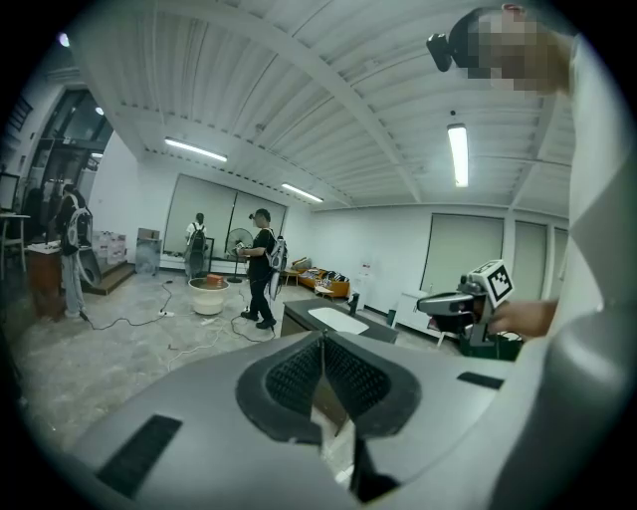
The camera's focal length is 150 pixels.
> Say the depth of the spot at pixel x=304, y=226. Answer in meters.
5.52 meters
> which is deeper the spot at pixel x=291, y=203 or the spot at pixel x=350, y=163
the spot at pixel x=291, y=203
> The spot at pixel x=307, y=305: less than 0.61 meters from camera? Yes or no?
no
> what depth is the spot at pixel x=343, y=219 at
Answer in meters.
4.59 meters
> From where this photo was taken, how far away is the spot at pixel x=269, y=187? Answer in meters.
4.50 meters
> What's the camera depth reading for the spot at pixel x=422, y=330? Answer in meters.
2.28 meters
